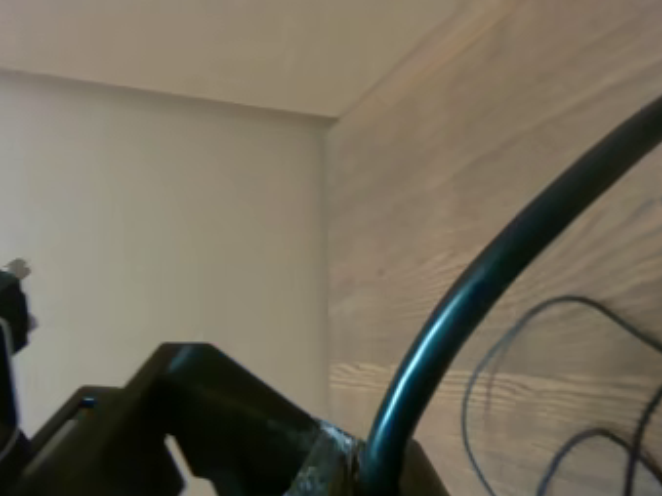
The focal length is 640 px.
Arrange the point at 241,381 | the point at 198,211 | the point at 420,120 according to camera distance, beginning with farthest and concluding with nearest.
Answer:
1. the point at 198,211
2. the point at 420,120
3. the point at 241,381

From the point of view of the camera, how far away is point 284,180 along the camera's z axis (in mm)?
1023

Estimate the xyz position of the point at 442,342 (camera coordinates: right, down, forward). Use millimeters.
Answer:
(14, 12, 81)

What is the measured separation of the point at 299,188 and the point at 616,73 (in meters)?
0.641

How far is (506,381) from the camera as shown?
1.825 ft

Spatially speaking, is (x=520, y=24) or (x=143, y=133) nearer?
(x=520, y=24)

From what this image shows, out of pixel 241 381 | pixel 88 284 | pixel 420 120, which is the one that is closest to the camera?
pixel 241 381

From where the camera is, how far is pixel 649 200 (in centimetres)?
41.1

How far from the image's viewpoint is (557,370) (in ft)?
1.614

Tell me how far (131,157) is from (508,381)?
65.0 cm

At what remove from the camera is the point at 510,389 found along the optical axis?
550mm

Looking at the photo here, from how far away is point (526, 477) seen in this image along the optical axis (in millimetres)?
525

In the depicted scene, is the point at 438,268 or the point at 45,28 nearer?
the point at 438,268

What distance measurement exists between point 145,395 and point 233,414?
2.6cm

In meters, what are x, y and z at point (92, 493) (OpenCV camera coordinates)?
(-0.063, 0.065, 0.175)

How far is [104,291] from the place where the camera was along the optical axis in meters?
0.912

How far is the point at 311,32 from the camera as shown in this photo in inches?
28.77

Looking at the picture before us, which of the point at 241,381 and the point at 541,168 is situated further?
the point at 541,168

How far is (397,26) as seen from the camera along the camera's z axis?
2.318 feet

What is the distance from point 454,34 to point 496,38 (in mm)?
85

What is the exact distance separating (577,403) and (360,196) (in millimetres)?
486

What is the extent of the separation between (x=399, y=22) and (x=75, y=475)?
0.633 meters

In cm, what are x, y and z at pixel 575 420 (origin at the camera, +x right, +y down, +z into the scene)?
(18.7, 13.2, 47.1)
